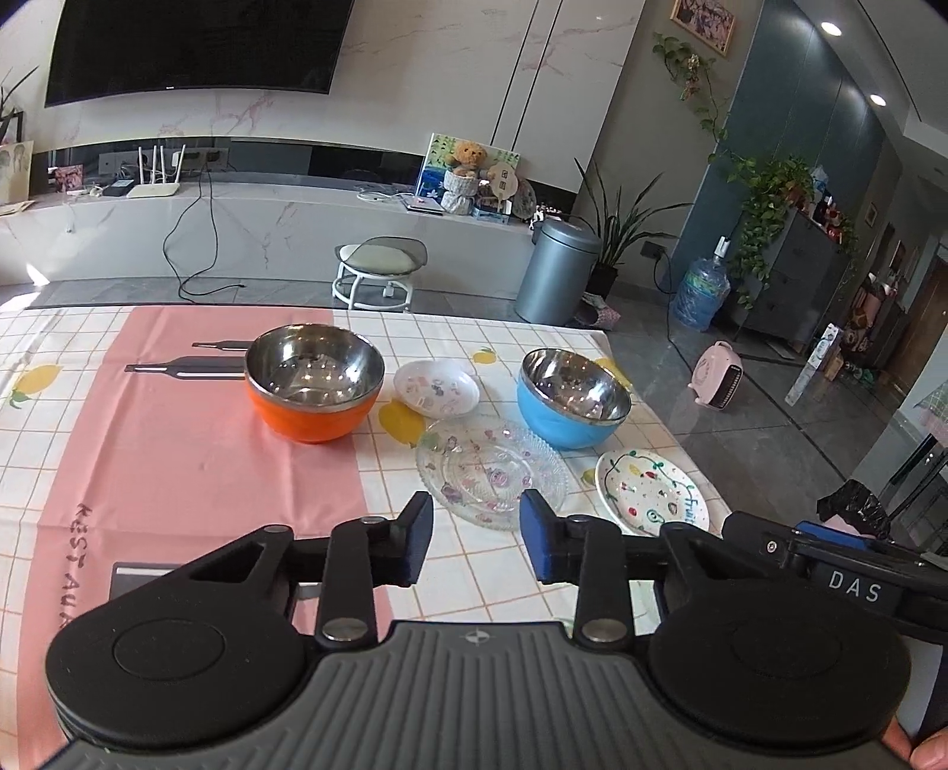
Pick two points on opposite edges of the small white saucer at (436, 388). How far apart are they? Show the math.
Real size ≈ 9.3 cm
Edges: (395, 391), (479, 388)
Apparent size = √((479 - 395)² + (391 - 388)²) = 84 px
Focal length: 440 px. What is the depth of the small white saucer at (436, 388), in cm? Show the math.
Distance from the camera = focal length · real size / apparent size = 440 · 9.3 / 84 = 48.7 cm
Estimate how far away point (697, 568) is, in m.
0.075
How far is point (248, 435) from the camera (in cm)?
35.6
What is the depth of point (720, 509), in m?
0.452
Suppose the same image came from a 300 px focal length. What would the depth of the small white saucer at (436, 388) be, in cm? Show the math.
Distance from the camera = focal length · real size / apparent size = 300 · 9.3 / 84 = 33.2 cm
